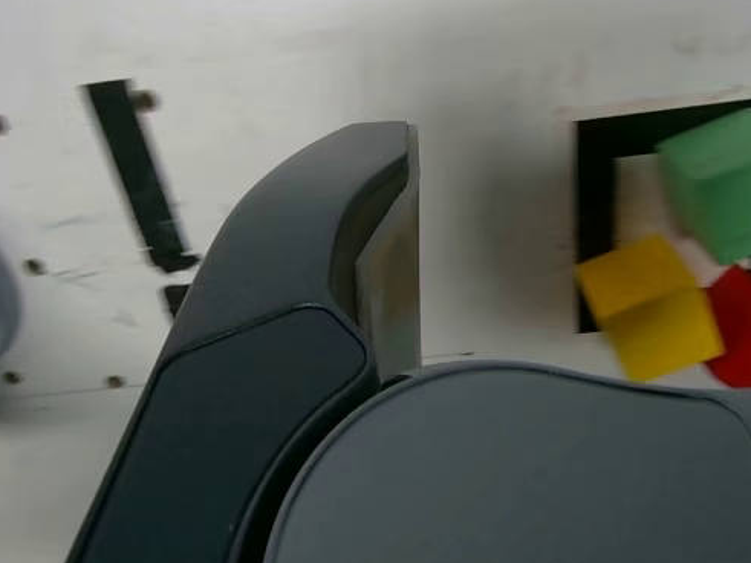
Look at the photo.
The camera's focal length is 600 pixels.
(1) Would the green cube seen at (x=741, y=181) be in the half of this photo touching the neighbouring image if the neighbour went on the right?
Solution: Yes
(2) Which half of a mirrored copy of this photo contains the green cube seen at (x=741, y=181), left or right?
Solution: Left
(3) If only the left half of the picture were blacked out, would the yellow cube seen at (x=649, y=309) be mostly blacked out too?
Solution: No
(4) With sorted(objs, key=lambda o: -o.x), would the yellow cube seen at (x=649, y=309) appear before or after a detection at the image's centre column?
Solution: Before
